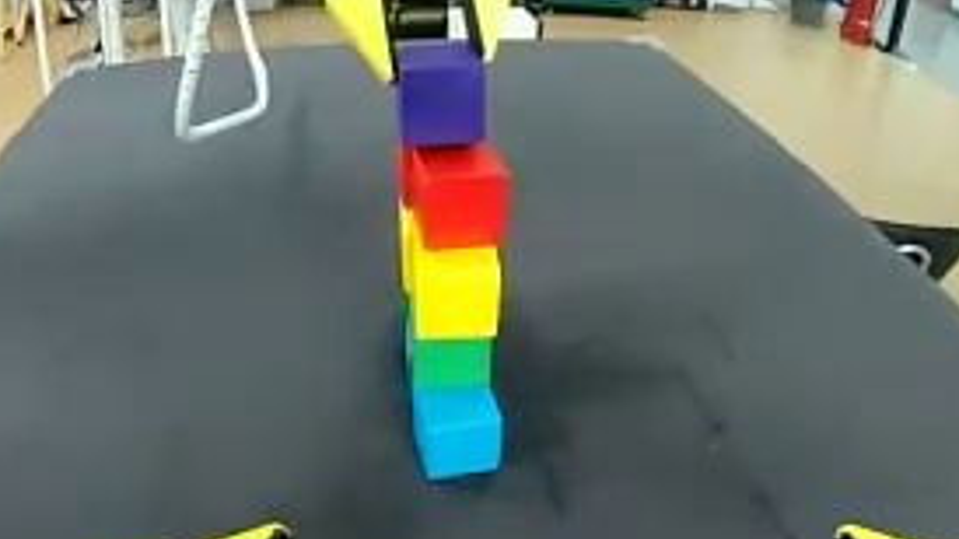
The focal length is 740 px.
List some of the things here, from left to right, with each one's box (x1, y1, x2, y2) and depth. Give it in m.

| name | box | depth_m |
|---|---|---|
| red cube | [399, 144, 511, 252] | 0.255 |
| green cube | [406, 315, 494, 388] | 0.278 |
| yellow cube | [410, 242, 500, 340] | 0.260 |
| blue cube | [413, 388, 504, 480] | 0.278 |

